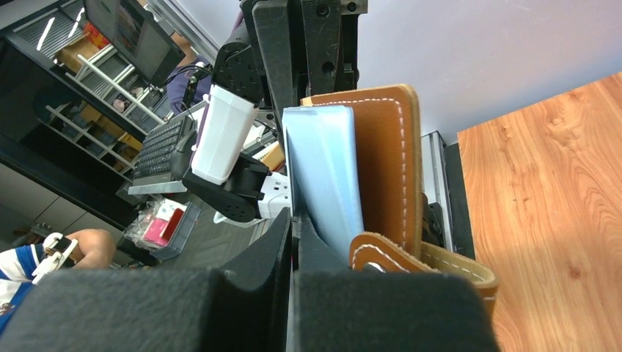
what is distance of the point at column 95, row 136 to the camera -> around 415.0 cm
does the point at column 163, row 265 sit further than 600 cm away from the lens
Reply YES or NO. -> NO
What's the camera depth reading for the point at column 482, row 19? -> around 54.1 cm
Estimate the true distance between the point at column 457, row 147 and the point at column 125, row 73. -> around 432.3 cm
The point at column 457, row 147: more than 40 cm from the lens or not? Reply YES or NO. -> YES
